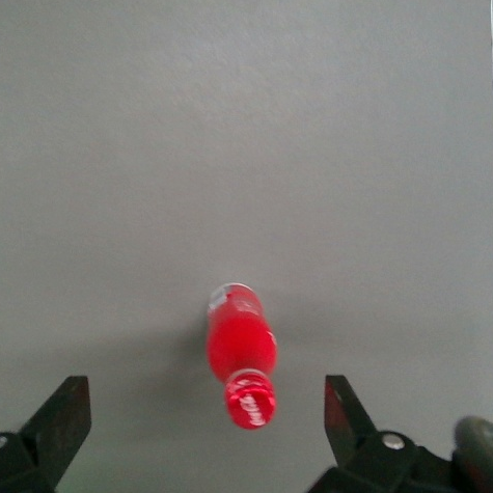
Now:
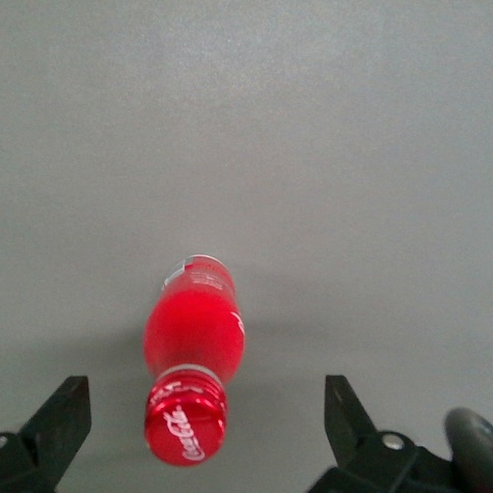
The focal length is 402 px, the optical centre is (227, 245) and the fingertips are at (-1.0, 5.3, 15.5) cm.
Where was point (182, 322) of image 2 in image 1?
[237, 340]
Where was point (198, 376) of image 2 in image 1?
[256, 375]
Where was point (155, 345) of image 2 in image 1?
[218, 355]
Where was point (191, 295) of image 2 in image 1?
[239, 320]
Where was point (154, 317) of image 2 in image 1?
[216, 336]
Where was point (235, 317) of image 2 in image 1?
[269, 334]
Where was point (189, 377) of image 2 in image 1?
[250, 376]
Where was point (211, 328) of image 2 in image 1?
[255, 343]
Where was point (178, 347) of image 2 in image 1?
[237, 357]
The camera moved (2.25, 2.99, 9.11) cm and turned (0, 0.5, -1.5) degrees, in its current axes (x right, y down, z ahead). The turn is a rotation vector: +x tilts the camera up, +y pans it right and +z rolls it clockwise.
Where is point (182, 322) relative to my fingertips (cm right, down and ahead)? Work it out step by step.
Match in image 1: (237, 340)
Lens distortion: small
Without the rotation = (237, 340) rotated by (0, -0.5, 1.5) degrees = (231, 340)
Parallax in x = 231 - 182 = 49 px
Pixels from centre = 231 - 227 = 4 px
Depth = (focal length × move right - pixels from centre × move ahead) / parallax = (402 × 2.25 - 4 × 9.11) / 49 = (904.5 - 36.44) / 49 = 868.06 / 49 = 17.7 cm
Right of the camera = (x - centre x) × depth / focal length = (182 - 227) × 17.7 / 402 = -2.0 cm
Down from the camera = (y - centre y) × depth / focal length = (322 - 245) × 17.7 / 402 = 3.4 cm
Offset = (right, down, depth) - fingertips = (-2.0, 3.4, 17.7) - (-1.0, 5.3, 15.5) = (-1.0, -1.9, 2.2) cm
Between the fingers? no
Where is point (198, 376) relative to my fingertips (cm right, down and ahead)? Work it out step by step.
Match in image 1: (256, 375)
Lens distortion: small
Without the rotation = (256, 375) rotated by (0, -0.5, 1.5) degrees = (249, 376)
Parallax in x = 249 - 198 = 51 px
Pixels from centre = 249 - 227 = 22 px
Depth = (focal length × move right - pixels from centre × move ahead) / parallax = (402 × 2.25 - 22 × 9.11) / 51 = (904.5 - 200.42) / 51 = 704.08 / 51 = 13.8 cm
Right of the camera = (x - centre x) × depth / focal length = (198 - 227) × 13.8 / 402 = -1.0 cm
Down from the camera = (y - centre y) × depth / focal length = (376 - 245) × 13.8 / 402 = 4.5 cm
Offset = (right, down, depth) - fingertips = (-1.0, 4.5, 13.8) - (-1.0, 5.3, 15.5) = (0.0, -0.8, -1.7) cm
Between the fingers? maybe
